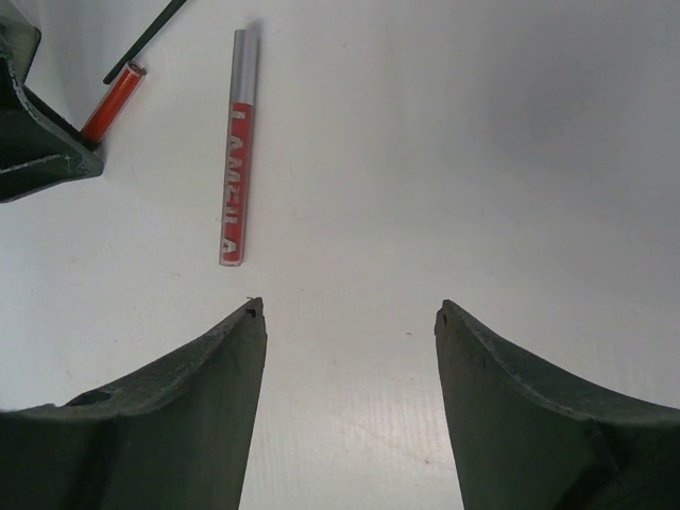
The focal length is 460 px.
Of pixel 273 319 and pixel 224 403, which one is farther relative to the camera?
pixel 273 319

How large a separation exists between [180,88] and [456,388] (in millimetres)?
262

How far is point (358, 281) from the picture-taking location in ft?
0.785

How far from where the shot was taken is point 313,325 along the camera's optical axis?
25.5cm

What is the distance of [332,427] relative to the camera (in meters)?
0.254

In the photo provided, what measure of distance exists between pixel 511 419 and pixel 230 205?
8.64 inches

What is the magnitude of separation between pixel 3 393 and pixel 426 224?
45.0 cm

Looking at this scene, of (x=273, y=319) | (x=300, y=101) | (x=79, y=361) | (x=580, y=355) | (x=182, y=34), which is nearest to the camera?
(x=580, y=355)

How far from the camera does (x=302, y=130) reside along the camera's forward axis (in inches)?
9.86

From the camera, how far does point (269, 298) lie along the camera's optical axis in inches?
10.63

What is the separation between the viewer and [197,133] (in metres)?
0.291

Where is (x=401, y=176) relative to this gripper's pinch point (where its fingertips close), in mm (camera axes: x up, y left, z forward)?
(55, -26, 74)

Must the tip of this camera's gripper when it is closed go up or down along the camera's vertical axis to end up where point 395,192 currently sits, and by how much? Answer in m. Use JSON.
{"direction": "up", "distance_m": 0.048}

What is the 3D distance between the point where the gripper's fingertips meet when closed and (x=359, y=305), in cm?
9.1

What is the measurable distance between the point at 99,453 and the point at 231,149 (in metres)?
0.230

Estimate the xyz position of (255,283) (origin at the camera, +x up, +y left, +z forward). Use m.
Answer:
(-0.017, 0.050, 0.275)

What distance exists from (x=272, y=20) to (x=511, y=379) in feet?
0.793

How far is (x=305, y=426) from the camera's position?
10.35 inches

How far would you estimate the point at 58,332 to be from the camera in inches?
15.20

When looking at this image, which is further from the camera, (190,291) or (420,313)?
(190,291)

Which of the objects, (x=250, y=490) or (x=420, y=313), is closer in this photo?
(x=420, y=313)

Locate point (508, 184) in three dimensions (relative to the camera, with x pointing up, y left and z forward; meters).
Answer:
(0.031, -0.074, 0.198)

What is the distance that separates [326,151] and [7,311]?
1.199ft

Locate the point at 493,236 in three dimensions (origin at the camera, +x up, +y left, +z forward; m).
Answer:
(0.008, -0.069, 0.203)

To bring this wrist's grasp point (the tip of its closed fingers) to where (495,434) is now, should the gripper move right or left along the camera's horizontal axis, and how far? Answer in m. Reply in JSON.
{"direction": "right", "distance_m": 0.027}

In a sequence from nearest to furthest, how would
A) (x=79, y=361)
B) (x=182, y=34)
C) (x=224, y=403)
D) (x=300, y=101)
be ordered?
(x=224, y=403) → (x=300, y=101) → (x=182, y=34) → (x=79, y=361)

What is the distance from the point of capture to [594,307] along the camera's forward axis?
18.4 centimetres
